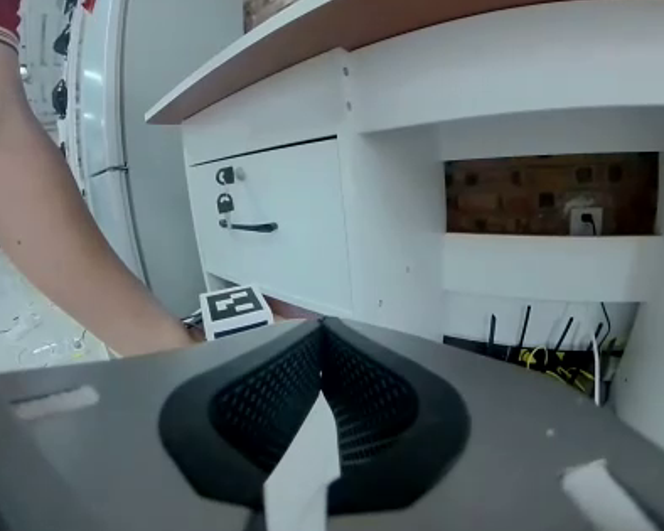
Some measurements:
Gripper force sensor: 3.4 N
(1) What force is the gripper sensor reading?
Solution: The gripper force sensor reads 3.4 N.
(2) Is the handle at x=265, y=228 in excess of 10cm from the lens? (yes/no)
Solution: Yes.
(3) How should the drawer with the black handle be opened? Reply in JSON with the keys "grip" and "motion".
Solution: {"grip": "hold the black handle firmly", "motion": "pull gently and straight outward, stopping if it is locked"}
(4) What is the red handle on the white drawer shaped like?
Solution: The handle is black, not red.
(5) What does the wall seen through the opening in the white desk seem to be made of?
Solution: Brown brick or tile
